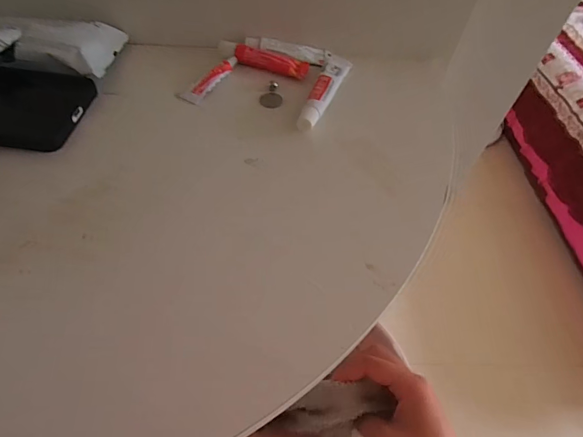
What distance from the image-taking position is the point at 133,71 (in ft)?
1.029

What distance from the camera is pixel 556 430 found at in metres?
1.379

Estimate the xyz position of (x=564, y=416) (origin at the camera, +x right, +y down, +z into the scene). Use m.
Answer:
(0.996, 0.727, 1.408)

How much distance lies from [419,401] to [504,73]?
354 millimetres

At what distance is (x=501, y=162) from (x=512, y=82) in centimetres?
196.1

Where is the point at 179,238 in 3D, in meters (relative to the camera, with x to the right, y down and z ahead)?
(-0.075, 0.013, 0.244)

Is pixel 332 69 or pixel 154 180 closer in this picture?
pixel 154 180

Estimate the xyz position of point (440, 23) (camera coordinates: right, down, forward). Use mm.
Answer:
(197, -261, 507)

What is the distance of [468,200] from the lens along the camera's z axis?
205.6 centimetres

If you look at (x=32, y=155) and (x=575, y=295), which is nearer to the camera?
(x=32, y=155)

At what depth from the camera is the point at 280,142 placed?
0.923 feet

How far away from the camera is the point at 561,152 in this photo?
1864 mm

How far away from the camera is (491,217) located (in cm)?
198.5

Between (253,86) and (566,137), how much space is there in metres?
2.050

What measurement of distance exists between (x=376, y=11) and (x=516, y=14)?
233 mm

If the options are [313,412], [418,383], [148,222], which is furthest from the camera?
[313,412]

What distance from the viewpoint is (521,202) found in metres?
1.973

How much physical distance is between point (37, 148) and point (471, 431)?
167.1 cm

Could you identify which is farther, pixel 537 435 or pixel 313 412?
pixel 537 435

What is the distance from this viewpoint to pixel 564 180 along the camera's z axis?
73.07 inches

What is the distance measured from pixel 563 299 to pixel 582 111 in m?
0.881

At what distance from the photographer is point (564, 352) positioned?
157.4 centimetres

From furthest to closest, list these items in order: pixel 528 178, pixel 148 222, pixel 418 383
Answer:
pixel 528 178, pixel 418 383, pixel 148 222
